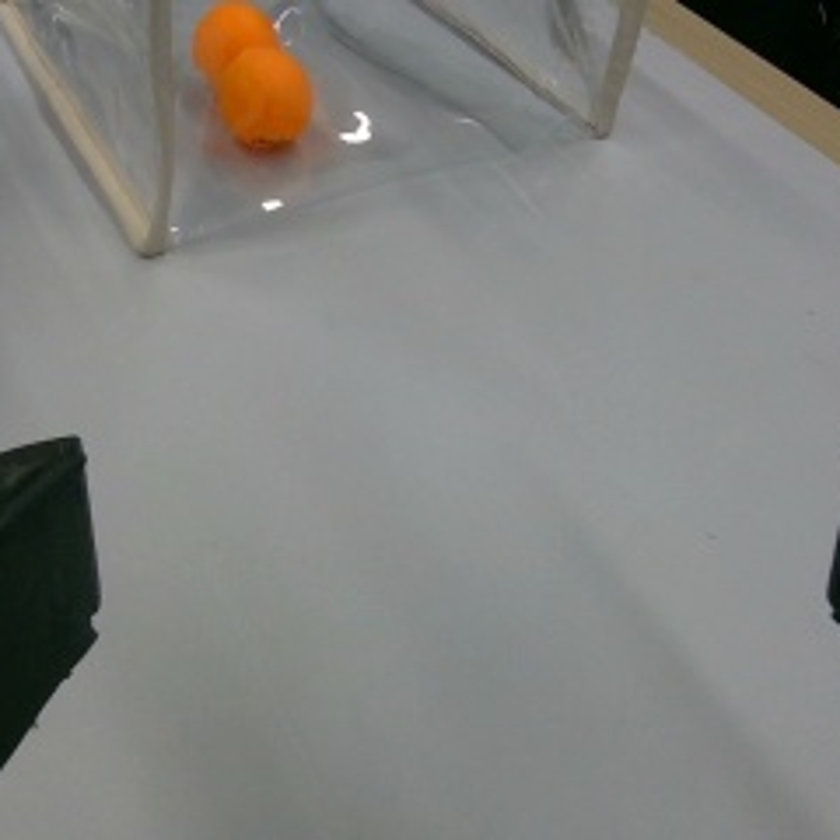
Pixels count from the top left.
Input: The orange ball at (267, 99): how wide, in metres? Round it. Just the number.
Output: 0.04
